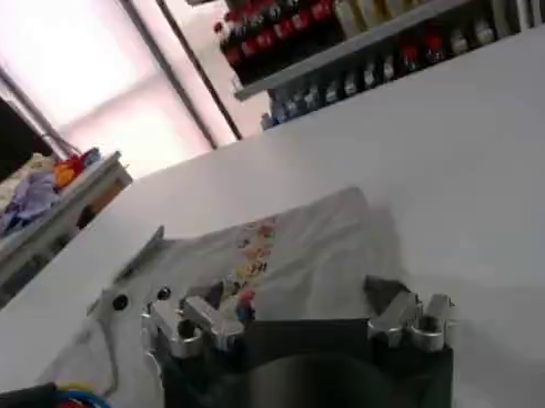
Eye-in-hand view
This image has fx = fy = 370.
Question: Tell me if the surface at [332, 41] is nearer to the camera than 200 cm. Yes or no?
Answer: Yes

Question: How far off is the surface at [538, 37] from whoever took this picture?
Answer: Approx. 40.4 cm

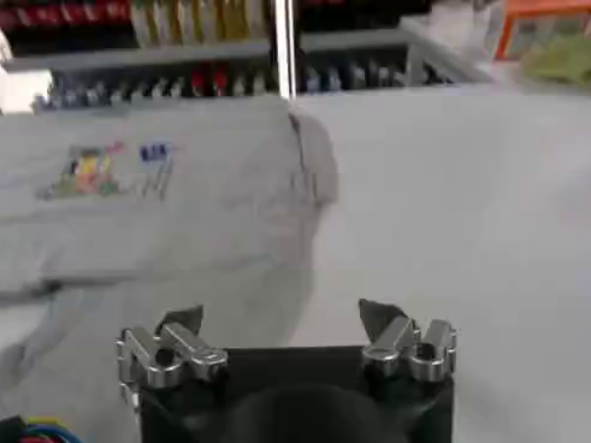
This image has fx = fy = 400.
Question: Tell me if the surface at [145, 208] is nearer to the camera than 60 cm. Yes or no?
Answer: Yes

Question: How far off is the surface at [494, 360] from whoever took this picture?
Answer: Approx. 24.7 cm

